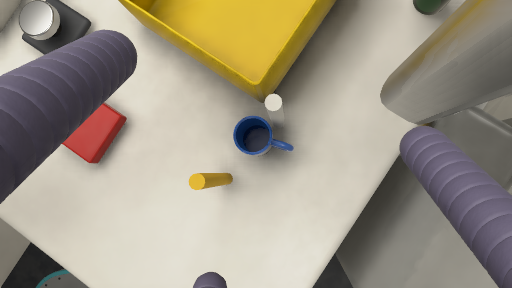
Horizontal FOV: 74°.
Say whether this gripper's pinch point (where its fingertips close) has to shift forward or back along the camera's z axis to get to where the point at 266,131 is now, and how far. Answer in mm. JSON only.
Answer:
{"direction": "forward", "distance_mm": 439}

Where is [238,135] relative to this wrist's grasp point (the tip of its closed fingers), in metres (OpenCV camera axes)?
(-0.026, -0.024, 0.400)

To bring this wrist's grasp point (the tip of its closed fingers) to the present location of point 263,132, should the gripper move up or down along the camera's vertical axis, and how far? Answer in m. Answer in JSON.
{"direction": "up", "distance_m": 0.030}

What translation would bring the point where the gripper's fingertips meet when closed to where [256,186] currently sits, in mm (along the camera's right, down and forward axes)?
(3, 62, 439)

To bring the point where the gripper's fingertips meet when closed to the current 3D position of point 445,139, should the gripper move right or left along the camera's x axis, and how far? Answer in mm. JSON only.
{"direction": "right", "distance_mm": 67}

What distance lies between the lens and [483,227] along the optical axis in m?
0.084

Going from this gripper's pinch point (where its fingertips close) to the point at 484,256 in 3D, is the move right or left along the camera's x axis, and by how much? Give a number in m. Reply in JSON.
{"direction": "right", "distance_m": 0.057}

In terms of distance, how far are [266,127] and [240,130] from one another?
0.044 meters

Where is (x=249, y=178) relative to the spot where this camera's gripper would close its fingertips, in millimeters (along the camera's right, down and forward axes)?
(-9, 48, 441)

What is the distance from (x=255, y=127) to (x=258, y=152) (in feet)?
0.266

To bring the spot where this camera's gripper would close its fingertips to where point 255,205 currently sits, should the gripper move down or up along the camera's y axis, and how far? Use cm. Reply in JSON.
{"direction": "down", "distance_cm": 9.4}

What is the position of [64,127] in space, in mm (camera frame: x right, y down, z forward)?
(-38, -3, 67)

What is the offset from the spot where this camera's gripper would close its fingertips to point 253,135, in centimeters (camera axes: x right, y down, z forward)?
(-0.2, -2.5, 44.0)

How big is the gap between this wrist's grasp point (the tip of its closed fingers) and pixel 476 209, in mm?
80

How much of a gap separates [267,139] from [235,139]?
79 millimetres

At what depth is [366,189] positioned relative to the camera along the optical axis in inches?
22.05

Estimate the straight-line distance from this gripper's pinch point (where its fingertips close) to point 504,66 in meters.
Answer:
0.120

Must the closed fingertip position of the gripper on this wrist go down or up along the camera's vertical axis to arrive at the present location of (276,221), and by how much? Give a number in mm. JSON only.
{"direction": "down", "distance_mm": 120}

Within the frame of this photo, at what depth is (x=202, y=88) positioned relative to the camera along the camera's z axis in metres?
0.603

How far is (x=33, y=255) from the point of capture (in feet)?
4.884
